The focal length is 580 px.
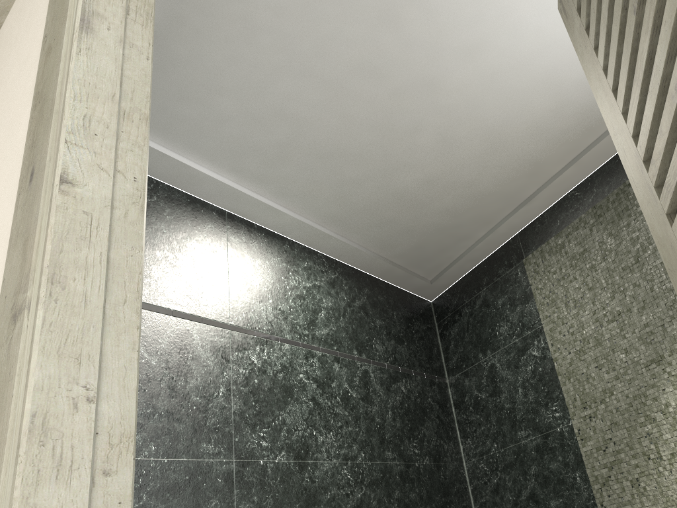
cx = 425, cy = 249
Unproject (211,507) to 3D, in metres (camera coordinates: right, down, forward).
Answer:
(-0.79, 0.95, 2.12)

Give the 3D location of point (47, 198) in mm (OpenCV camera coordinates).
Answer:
(-586, -79, 897)

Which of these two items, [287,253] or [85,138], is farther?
[287,253]

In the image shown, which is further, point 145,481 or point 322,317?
point 322,317

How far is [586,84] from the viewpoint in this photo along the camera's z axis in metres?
2.53

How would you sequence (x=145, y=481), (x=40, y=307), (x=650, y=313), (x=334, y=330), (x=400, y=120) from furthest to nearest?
(x=334, y=330)
(x=650, y=313)
(x=400, y=120)
(x=145, y=481)
(x=40, y=307)

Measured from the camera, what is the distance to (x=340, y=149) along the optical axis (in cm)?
261

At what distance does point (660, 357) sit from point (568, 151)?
1.10m

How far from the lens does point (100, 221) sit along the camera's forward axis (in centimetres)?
92

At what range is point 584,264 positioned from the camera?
3.11 m

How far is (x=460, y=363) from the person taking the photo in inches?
156

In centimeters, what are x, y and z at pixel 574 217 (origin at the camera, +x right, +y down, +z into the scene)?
(83, -18, 321)

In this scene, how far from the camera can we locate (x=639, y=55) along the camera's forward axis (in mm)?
1060

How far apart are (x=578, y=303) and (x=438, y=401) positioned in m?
1.27

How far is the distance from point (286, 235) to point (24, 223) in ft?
7.24

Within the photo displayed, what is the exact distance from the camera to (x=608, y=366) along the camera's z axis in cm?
291

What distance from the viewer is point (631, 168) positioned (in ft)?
4.30

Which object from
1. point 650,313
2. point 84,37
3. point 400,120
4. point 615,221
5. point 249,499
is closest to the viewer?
point 84,37

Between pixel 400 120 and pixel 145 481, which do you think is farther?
pixel 400 120

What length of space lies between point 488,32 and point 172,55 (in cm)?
113

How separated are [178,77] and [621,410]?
2436 millimetres

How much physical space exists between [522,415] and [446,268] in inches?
42.7

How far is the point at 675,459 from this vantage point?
8.38 ft
